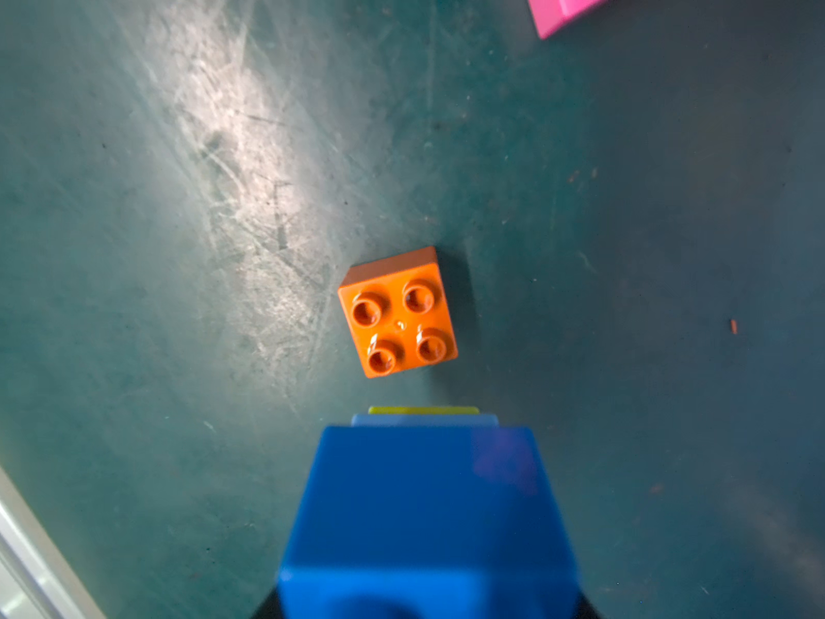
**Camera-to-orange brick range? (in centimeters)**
10.9

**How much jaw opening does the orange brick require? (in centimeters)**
3.1

